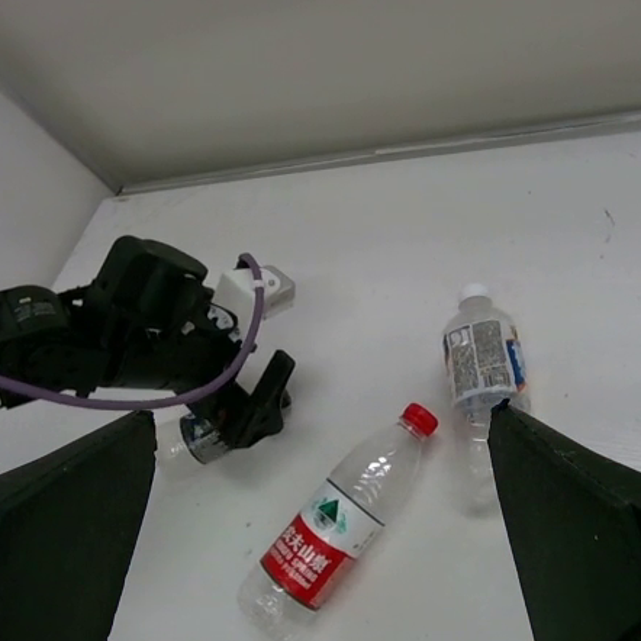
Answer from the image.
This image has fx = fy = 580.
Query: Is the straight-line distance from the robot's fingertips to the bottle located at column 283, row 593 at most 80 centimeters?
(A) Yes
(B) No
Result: A
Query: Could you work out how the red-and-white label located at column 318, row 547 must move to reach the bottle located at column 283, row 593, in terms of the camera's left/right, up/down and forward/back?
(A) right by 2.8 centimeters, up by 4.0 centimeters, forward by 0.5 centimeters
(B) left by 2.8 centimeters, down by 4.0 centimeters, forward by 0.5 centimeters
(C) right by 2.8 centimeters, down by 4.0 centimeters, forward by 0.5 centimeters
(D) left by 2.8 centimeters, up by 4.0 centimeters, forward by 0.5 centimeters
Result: B
